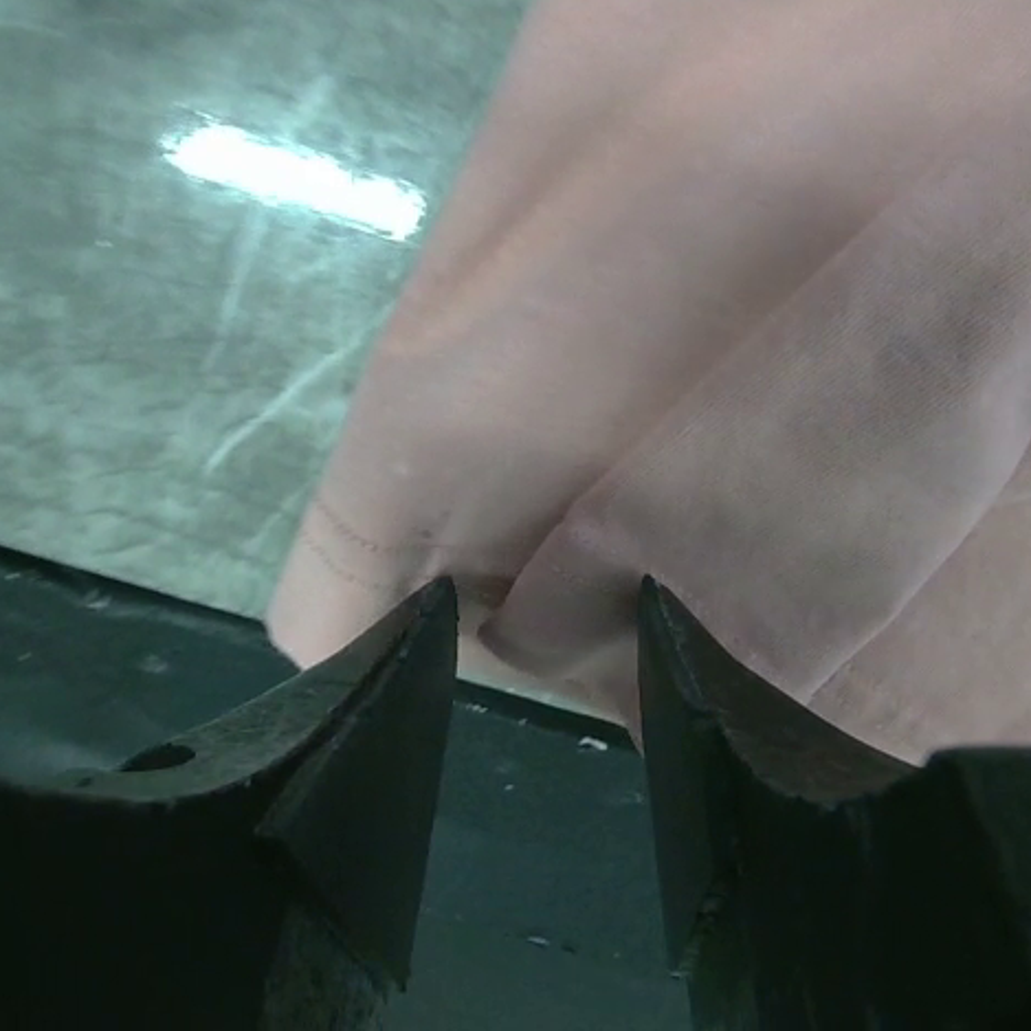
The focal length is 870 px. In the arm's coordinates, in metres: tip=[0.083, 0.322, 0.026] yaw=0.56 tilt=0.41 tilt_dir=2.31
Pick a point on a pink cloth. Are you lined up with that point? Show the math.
Pink cloth: at (829, 306)
Where the gripper would land: (548, 591)
Error right in the picture ≈ 0.044 m
Error up in the picture ≈ 0.050 m
Picture right, in the arm's axes = (cos(yaw), sin(yaw)) = (cos(0.56), sin(0.56)) = (0.847, 0.531)
Picture up, in the arm's axes = (-sin(yaw), cos(yaw)) = (-0.531, 0.847)
Move = error right · picture right + error up · picture up = 0.044 · (0.847, 0.531) + 0.050 · (-0.531, 0.847) = (0.011, 0.066) m
Goal = tip + move = (0.083, 0.322) + (0.011, 0.066) = (0.094, 0.388) m
Length of the move = √(0.011² + 0.066²) = 0.067 m
Lined up (within 0.02 m)? 0.067 ≥ 0.02, so no
